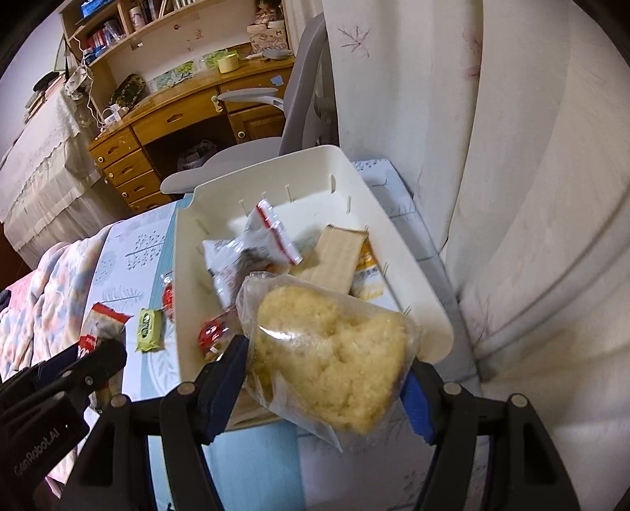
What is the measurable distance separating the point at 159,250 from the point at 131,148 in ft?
3.406

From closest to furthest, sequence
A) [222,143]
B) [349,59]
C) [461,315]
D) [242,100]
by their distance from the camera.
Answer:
[461,315]
[349,59]
[242,100]
[222,143]

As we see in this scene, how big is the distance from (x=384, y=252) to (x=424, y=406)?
0.234m

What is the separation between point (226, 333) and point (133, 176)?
1.386 meters

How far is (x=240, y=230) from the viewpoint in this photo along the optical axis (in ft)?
1.260

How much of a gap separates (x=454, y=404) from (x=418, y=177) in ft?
1.220

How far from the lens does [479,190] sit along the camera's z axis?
181 millimetres

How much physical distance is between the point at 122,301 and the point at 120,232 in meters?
0.197

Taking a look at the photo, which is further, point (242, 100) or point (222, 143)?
point (222, 143)

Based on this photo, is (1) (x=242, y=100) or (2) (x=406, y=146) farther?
(1) (x=242, y=100)

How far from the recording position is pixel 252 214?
0.287 metres

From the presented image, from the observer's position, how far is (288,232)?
37.1 cm

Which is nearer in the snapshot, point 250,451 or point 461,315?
point 250,451

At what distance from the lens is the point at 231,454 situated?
0.208 meters

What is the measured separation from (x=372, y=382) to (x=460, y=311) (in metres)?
0.251

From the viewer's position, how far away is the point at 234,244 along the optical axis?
254mm

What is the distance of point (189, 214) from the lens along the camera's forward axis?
33.6 cm

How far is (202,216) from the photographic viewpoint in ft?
1.197

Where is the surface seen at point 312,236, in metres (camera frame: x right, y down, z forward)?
(-0.003, -0.027, 0.362)

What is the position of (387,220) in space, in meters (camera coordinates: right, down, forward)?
(0.076, -0.037, 0.253)

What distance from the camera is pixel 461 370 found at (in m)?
0.234

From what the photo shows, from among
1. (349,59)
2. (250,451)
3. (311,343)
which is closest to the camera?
(311,343)

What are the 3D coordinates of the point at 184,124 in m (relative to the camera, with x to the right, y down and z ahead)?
(-0.615, -0.633, 0.947)
